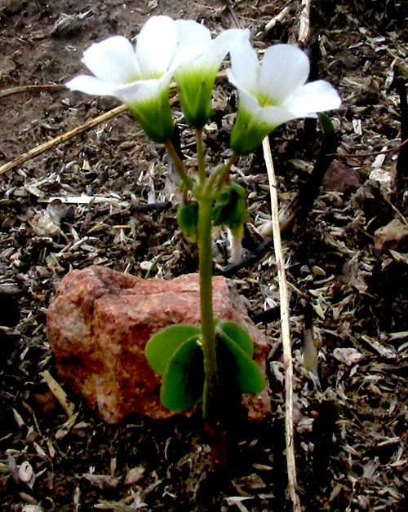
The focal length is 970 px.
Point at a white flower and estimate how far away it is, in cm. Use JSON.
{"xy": [139, 72], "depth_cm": 19.5}
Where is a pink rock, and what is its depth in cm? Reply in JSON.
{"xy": [122, 333], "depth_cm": 24.1}
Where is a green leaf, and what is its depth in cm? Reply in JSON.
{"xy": [184, 378], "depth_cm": 22.0}
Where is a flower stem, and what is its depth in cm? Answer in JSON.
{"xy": [207, 312], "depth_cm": 20.3}
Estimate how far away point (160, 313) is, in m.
0.24
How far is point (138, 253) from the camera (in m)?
0.30
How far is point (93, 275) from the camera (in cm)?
25.7
